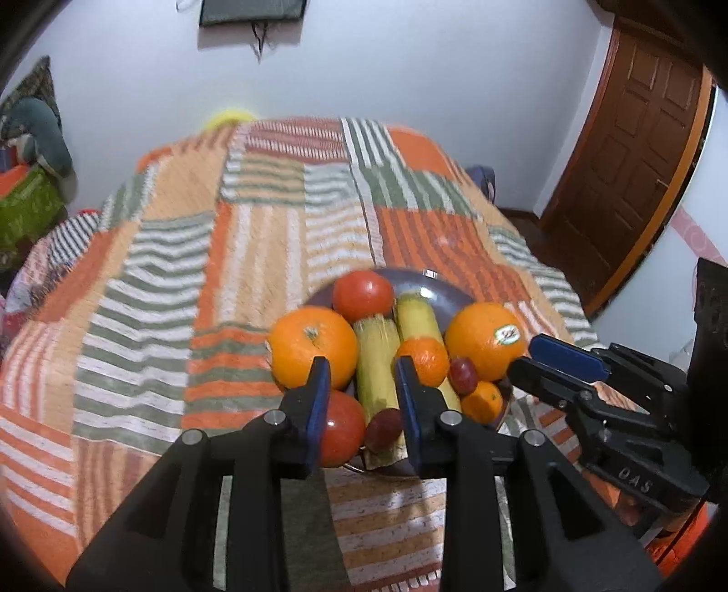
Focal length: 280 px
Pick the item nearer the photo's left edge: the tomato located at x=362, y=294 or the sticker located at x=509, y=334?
The tomato.

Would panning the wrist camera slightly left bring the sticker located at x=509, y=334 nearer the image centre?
No.

